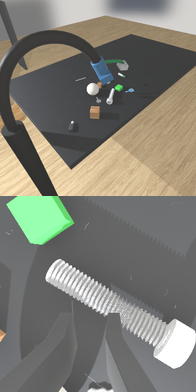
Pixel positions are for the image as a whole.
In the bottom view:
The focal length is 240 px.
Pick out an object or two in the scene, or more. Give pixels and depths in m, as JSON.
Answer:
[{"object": "block", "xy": [40, 213], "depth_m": 0.173}, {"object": "bolt", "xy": [150, 329], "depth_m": 0.164}]

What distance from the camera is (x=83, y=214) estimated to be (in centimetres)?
18.6

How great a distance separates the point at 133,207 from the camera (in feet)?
0.578

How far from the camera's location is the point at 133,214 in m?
0.177

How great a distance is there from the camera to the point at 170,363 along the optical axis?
160mm

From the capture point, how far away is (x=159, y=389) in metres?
0.193

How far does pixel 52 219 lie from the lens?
172 millimetres

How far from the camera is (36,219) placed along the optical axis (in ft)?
0.572

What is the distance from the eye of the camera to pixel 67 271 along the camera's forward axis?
17.5 cm
